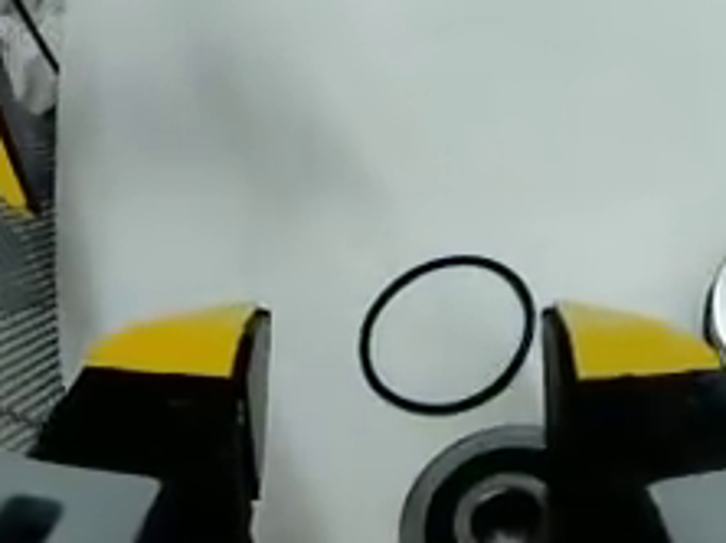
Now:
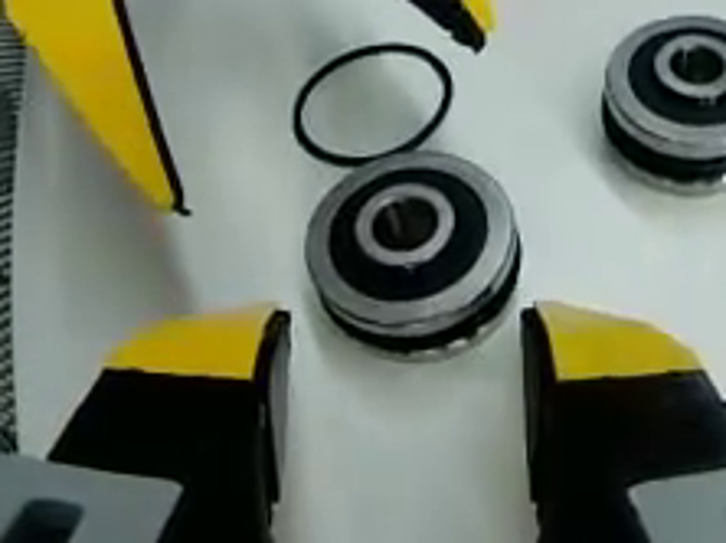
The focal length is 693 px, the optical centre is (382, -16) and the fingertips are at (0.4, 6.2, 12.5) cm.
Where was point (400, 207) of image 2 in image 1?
[498, 500]
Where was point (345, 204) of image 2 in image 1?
[441, 485]
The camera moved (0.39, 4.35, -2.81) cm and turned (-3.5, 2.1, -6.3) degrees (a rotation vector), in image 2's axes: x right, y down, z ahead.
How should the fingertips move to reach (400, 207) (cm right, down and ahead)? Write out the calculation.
In image 1: (498, 500)
Lens distortion: too large to triangulate
Depth by eye: about 13.2 cm
Right of the camera: about 0.4 cm
Down from the camera: about 4.4 cm
Offset = (right, down, depth) - fingertips = (0.4, 4.4, 13.2) - (0.4, 6.2, 12.5) = (0.0, -1.8, 0.7) cm
Between the fingers? maybe
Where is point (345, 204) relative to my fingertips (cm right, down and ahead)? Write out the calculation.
In image 1: (441, 485)
Lens distortion: too large to triangulate
Depth by eye: about 13.6 cm
Right of the camera: about -0.8 cm
Down from the camera: about 4.5 cm
Offset = (right, down, depth) - fingertips = (-0.8, 4.5, 13.6) - (0.4, 6.2, 12.5) = (-1.2, -1.7, 1.1) cm
Between the fingers? maybe
